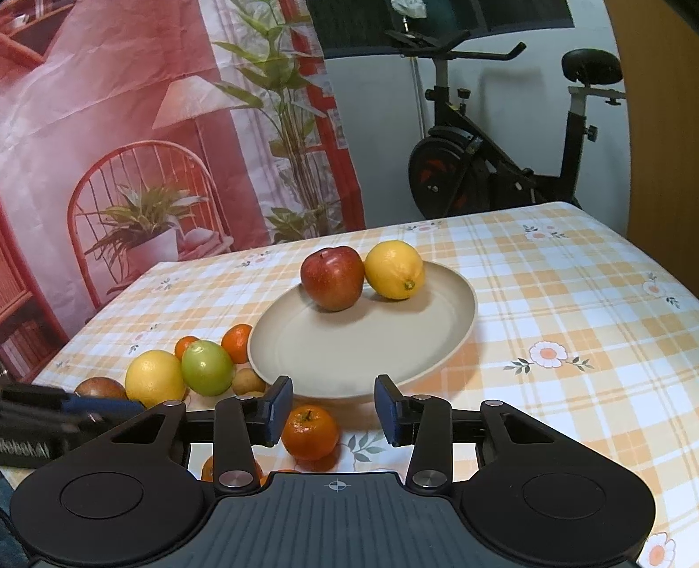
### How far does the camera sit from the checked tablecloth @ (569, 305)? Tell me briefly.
Roughly 24.7 cm from the viewpoint.

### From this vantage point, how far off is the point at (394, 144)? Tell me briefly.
The point at (394, 144) sits about 151.4 cm away.

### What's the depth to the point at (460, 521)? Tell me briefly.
Its depth is about 4.3 cm.

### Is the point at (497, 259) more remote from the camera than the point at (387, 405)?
Yes.

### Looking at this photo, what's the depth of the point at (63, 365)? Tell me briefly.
Somewhere near 36.5 cm.

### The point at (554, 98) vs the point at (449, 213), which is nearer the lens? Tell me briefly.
Should be the point at (554, 98).

